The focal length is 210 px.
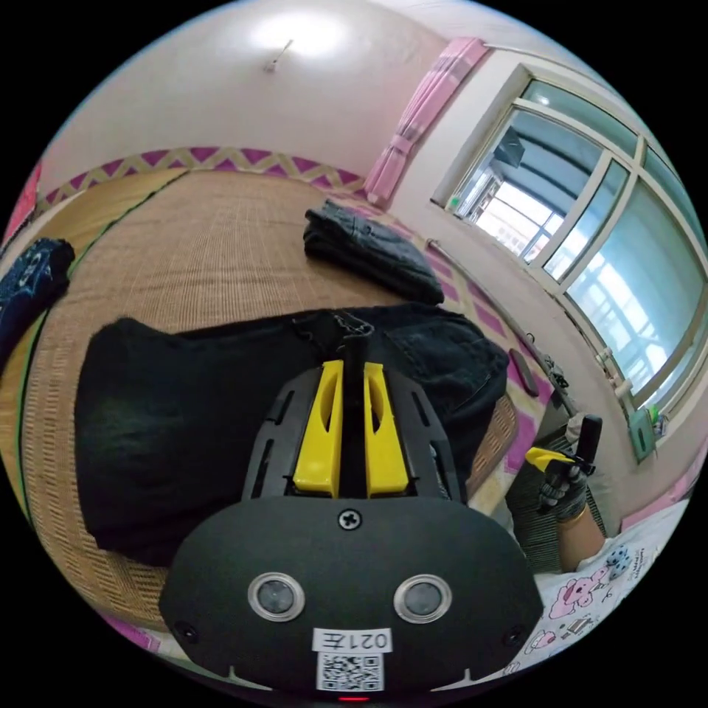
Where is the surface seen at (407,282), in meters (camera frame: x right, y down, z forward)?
(0.129, -0.200, 0.517)

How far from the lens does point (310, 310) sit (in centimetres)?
33.6

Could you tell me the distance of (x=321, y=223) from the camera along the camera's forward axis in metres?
0.448

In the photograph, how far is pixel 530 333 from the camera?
0.954 m

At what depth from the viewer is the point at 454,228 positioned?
4.015 feet

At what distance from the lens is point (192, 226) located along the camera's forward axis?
369 mm

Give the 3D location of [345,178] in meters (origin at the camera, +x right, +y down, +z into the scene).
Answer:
(-0.127, -1.808, 1.619)

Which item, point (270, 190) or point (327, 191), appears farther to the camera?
point (327, 191)

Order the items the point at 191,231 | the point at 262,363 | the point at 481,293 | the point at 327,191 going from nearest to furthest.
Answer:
1. the point at 262,363
2. the point at 191,231
3. the point at 481,293
4. the point at 327,191

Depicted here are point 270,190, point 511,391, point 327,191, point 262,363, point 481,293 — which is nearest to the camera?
point 262,363

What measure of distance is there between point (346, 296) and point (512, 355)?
0.642 meters

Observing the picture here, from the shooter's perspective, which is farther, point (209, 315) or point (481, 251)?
point (481, 251)

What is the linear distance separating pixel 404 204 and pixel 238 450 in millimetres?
2042

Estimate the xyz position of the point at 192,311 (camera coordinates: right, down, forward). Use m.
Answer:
(-0.237, -0.068, 0.239)

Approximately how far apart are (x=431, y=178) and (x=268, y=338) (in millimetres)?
1874

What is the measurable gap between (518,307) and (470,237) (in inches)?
22.44

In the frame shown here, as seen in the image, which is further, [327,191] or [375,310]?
[327,191]

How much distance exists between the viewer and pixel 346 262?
47.7cm

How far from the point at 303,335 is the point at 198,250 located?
0.321 m

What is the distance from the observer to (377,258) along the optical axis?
1.540ft

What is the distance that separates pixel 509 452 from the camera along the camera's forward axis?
0.340m

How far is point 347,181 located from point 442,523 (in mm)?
2444

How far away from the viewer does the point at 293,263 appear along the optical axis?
0.414m
